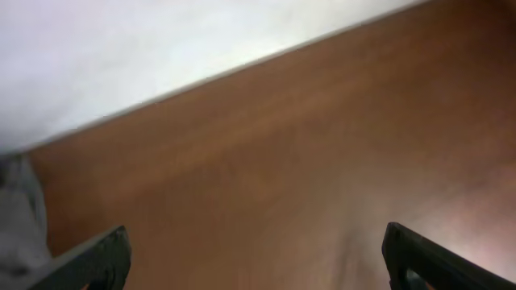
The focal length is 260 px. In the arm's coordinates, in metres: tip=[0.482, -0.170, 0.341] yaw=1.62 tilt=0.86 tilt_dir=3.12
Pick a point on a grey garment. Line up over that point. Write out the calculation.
Grey garment: at (24, 250)
Where the gripper would land: (239, 252)
Offset right in the picture: about -0.267 m
Offset up in the picture: about -0.003 m
Picture right, in the arm's axes = (cos(yaw), sin(yaw)) = (cos(1.62), sin(1.62)) = (-0.049, 0.999)
Picture up, in the arm's axes = (-sin(yaw), cos(yaw)) = (-0.999, -0.049)
Move = offset right * picture right + offset up * picture up = -0.267 * (-0.049, 0.999) + (-0.003) * (-0.999, -0.049) = (0.016, -0.267) m
Target = tip + move = (0.482, -0.170) + (0.016, -0.267) = (0.498, -0.437) m
Distance to move = sqrt(0.016^2 + (-0.267)^2) = 0.267 m
Lined up before moving (within 0.02 m)? 0.267 >= 0.02, so no
